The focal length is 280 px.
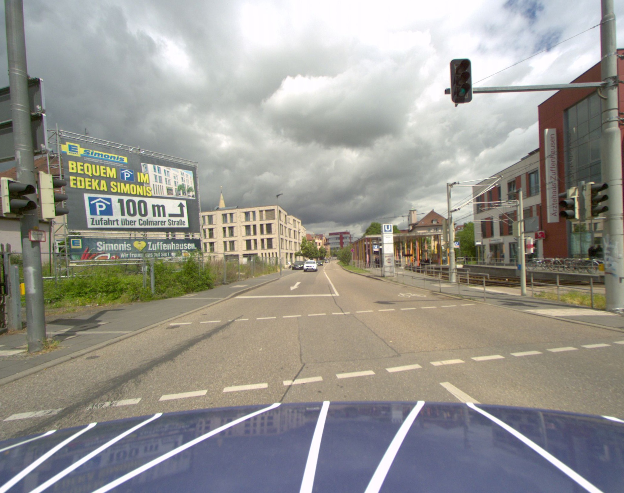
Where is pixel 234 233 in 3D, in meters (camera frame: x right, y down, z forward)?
(-18.43, -3.01, 68.72)

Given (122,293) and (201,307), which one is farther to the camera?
(122,293)

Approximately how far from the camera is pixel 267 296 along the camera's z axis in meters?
12.8

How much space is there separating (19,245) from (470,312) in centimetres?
1027

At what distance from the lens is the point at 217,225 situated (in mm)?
69675

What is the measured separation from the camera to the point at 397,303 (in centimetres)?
1004

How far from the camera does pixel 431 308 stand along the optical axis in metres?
8.95

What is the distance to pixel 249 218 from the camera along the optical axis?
67696 mm

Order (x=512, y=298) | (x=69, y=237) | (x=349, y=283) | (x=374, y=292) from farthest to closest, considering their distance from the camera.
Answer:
(x=69, y=237) → (x=349, y=283) → (x=374, y=292) → (x=512, y=298)

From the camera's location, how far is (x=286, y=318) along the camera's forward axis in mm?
7988

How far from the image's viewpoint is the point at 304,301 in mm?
10990

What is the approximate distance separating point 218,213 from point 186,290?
59.3 m

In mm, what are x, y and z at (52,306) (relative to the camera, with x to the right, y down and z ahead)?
(-9953, 2334, 11219)

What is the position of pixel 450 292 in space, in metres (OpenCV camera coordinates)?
(6.47, 2.16, 12.60)

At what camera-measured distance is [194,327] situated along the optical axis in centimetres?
731

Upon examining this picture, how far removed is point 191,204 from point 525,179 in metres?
35.4

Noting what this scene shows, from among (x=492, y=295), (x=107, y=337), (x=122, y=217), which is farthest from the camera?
(x=122, y=217)

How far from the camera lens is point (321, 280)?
21.0 metres

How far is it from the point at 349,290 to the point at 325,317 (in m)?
6.49

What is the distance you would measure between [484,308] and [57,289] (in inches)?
649

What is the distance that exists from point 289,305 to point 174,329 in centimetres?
404

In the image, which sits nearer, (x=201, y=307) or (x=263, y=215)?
(x=201, y=307)
